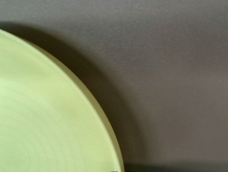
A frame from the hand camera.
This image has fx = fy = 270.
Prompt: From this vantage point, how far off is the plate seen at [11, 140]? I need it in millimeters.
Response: 186mm

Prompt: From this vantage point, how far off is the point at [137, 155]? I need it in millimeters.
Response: 156mm

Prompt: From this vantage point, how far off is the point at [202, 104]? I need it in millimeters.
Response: 133mm

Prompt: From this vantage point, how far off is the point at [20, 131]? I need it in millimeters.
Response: 181mm

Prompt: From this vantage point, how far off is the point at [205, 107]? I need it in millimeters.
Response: 133mm

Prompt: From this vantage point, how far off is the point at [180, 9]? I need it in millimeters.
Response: 122mm

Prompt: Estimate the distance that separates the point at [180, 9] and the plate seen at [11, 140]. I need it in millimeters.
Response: 139mm

